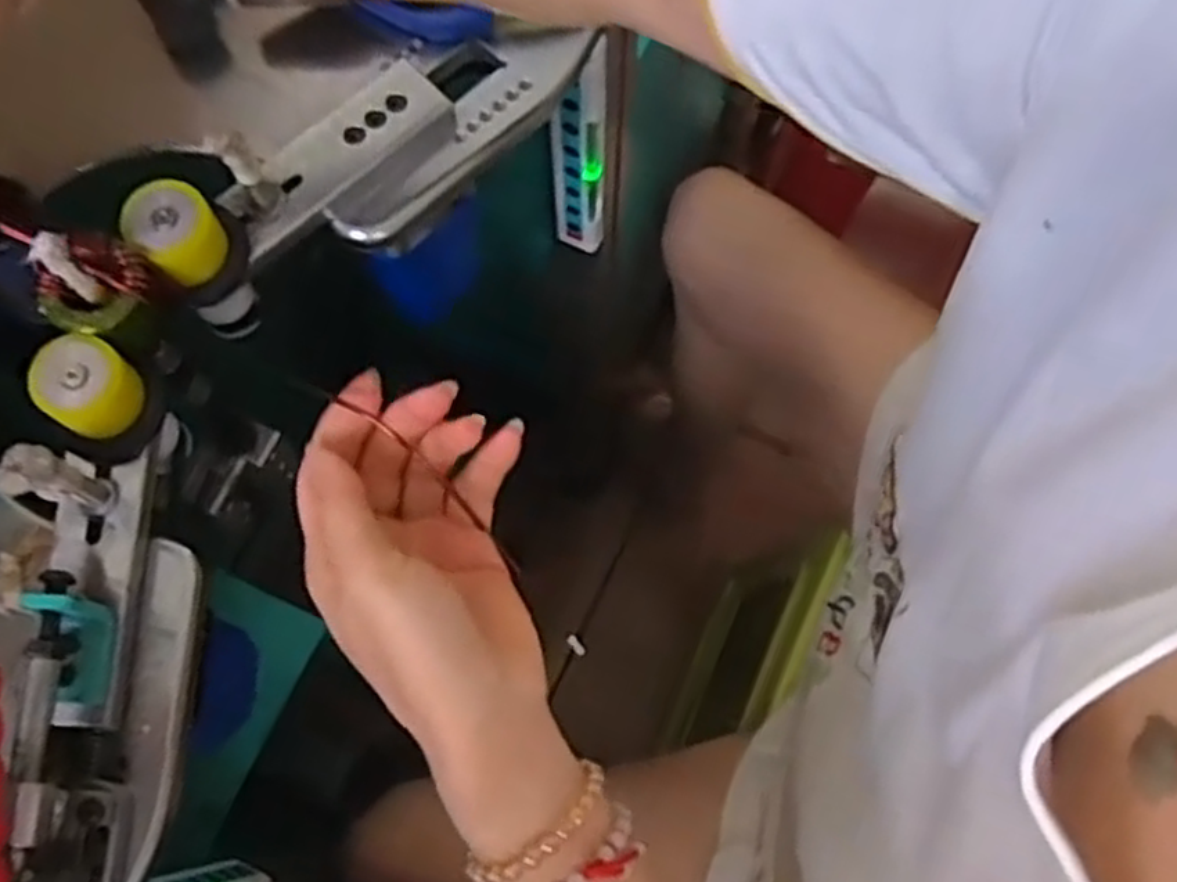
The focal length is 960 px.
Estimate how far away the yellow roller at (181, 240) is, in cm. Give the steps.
Edges: (131, 192), (225, 267)
Real span: about 5.0 cm
Span in the image = sqrt((225 - 131)^2 + (267 - 192)^2) = 120 px
Distance = focal length * real span / span in the image = 960 * 5.0 / 120 = 40.0 cm
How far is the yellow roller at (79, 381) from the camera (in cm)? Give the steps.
Edges: (39, 348), (135, 425)
Real span: about 4.9 cm
Span in the image = sqrt((135 - 39)^2 + (425 - 348)^2) = 123 px
Distance = focal length * real span / span in the image = 960 * 4.9 / 123 = 38.2 cm
